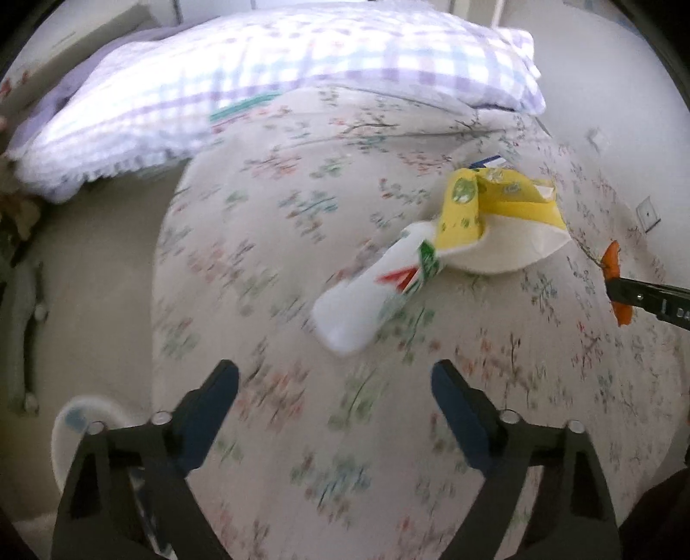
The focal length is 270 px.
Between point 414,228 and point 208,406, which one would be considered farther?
point 414,228

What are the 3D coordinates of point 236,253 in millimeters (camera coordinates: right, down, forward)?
(-74, -28, 184)

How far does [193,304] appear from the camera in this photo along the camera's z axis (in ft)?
0.555

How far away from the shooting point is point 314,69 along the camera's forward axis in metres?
0.218

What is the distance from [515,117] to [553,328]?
24.4 cm

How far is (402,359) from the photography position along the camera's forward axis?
15.4 centimetres

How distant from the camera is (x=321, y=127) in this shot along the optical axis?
209mm

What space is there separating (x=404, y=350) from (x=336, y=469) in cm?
8.3

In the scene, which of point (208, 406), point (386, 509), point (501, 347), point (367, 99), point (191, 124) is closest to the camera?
point (208, 406)

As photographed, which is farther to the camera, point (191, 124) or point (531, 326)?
point (191, 124)

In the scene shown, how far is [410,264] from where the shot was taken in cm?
14.3

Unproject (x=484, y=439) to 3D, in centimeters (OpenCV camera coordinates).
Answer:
(4.3, 4.4, 6.1)

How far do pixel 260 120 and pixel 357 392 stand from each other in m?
0.255

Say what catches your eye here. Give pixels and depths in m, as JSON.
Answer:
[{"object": "yellow wrapper", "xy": [496, 203], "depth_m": 0.139}, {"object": "white bottle", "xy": [375, 293], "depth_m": 0.136}]

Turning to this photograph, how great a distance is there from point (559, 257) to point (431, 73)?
21.9cm

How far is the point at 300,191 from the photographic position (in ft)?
0.680

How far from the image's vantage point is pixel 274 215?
19.8cm

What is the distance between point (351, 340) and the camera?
140 millimetres
